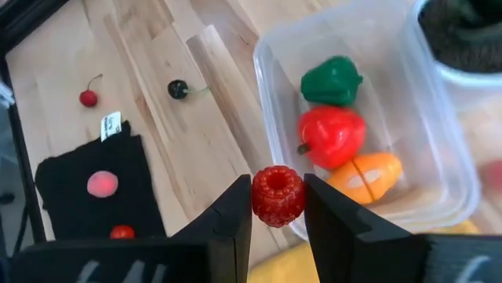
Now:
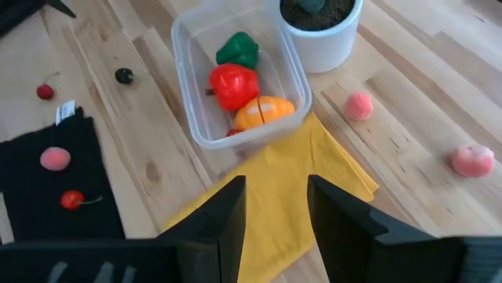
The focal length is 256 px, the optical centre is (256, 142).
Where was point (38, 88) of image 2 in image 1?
[81, 94]
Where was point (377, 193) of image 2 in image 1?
out of view
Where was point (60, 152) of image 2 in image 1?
[108, 178]
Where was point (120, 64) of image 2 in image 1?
[173, 73]
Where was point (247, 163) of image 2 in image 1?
hidden
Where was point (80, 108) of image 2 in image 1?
[127, 122]
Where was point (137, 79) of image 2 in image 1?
[193, 93]
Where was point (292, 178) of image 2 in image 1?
hidden
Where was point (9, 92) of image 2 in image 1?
[51, 93]
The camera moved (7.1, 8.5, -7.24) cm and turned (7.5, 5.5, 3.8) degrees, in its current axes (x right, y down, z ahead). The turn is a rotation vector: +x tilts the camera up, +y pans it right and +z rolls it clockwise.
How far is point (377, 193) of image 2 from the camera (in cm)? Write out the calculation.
Match in image 1: out of view, so can't triangulate
Depth ≈ 27.7 cm
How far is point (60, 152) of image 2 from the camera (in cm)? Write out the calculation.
Match in image 1: (108, 178)
Lens distortion: small
Corrected for the turn = (108, 178) rotated by (-7.5, -5.5, -3.8) degrees = (72, 228)
Parallax in y = 228 - 152 = 76 px
Pixels from centre = 228 - 142 = 86 px
Depth = (focal length · move down - pixels from centre · move ahead) / parallax = (256 · 8.5 - 86 · (-7.24)) / 76 = (2176 - (-622.64)) / 76 = 2798.64 / 76 = 36.8 cm
